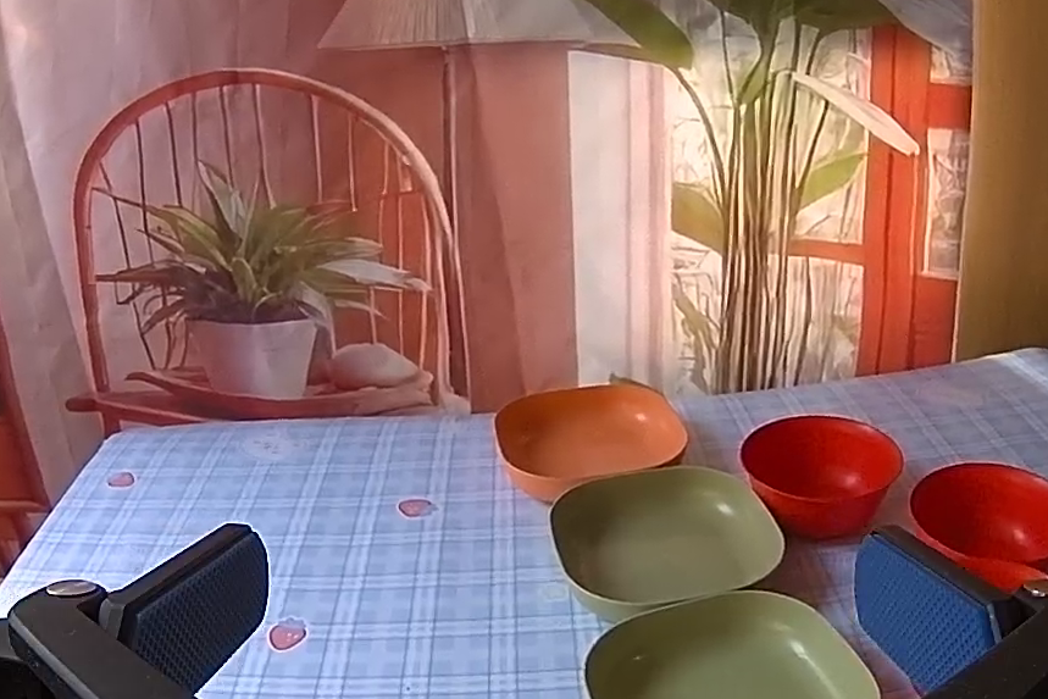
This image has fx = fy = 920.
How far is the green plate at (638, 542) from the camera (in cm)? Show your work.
Physical span ≈ 13.3 cm
Opposite edges: (560, 563), (763, 508)
Span in the image = √((763 - 560)² + (563 - 508)²) = 210 px
Depth = focal length × physical span / span in the image = 920 × 13.3 / 210 = 58.3 cm
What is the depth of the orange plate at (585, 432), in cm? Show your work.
Physical span ≈ 13.5 cm
Opposite edges: (502, 460), (672, 406)
Span in the image = √((672 - 502)² + (460 - 406)²) = 178 px
Depth = focal length × physical span / span in the image = 920 × 13.5 / 178 = 69.8 cm
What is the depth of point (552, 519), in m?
0.566
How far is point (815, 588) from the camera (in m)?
0.522
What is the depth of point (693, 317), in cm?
83.0
